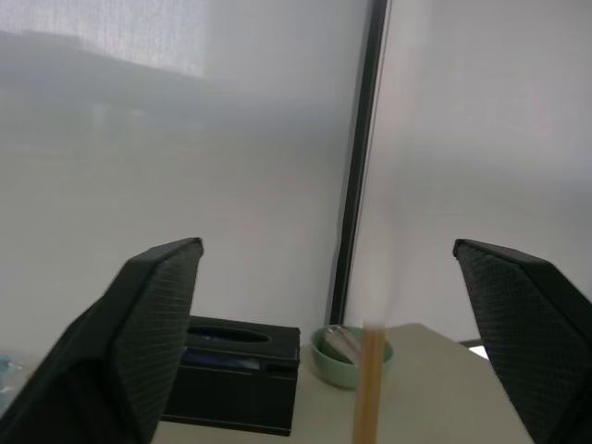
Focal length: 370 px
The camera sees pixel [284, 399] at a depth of 17.2 in.
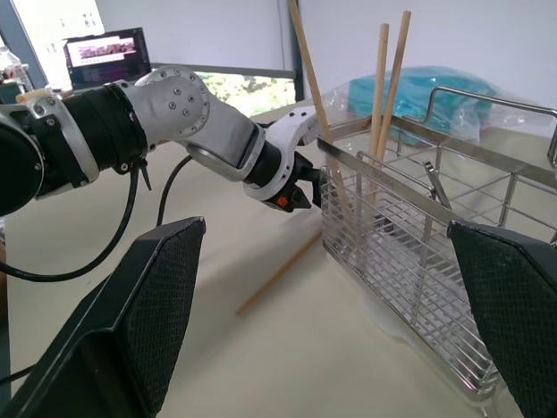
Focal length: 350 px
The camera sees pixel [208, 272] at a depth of 14.8 in.
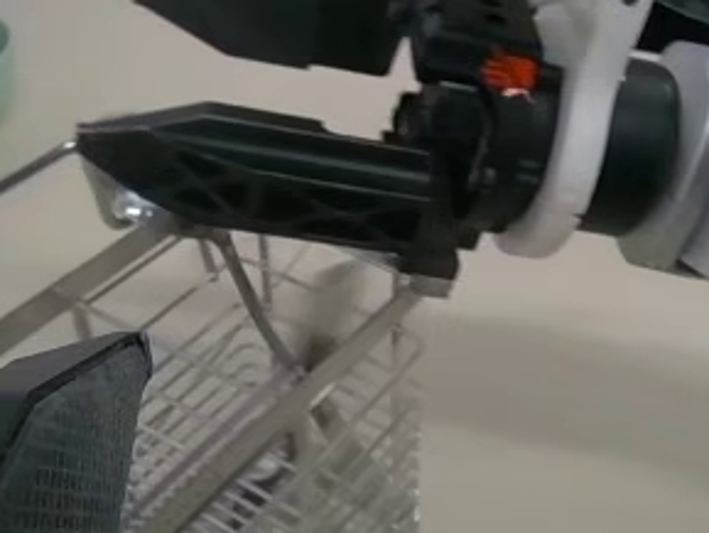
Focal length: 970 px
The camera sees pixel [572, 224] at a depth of 9.5 in.
